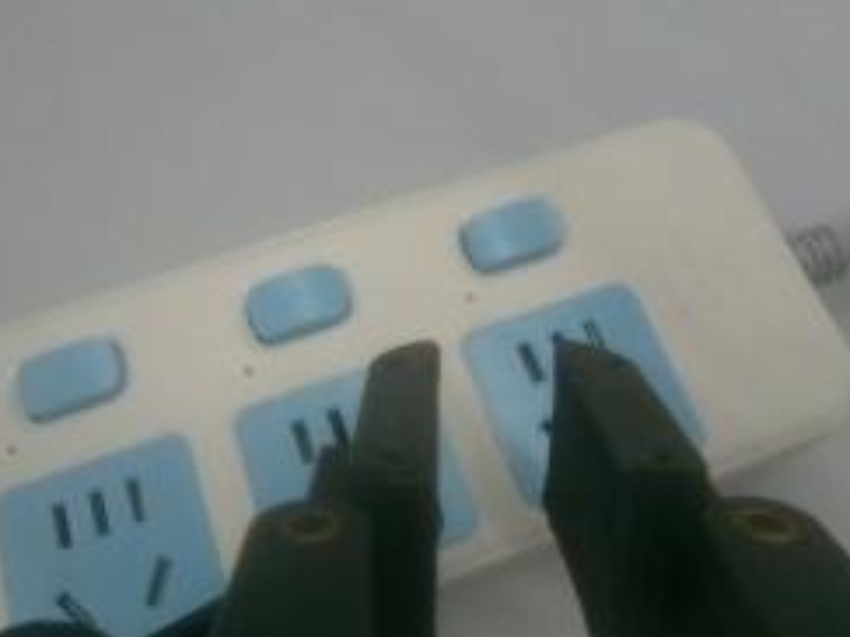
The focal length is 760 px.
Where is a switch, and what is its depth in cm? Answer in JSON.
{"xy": [302, 306], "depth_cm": 14.0}
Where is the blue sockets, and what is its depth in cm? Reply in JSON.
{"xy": [99, 516], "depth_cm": 12.7}
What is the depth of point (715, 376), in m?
0.14
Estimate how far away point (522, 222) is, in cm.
14.5
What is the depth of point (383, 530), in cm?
7.5
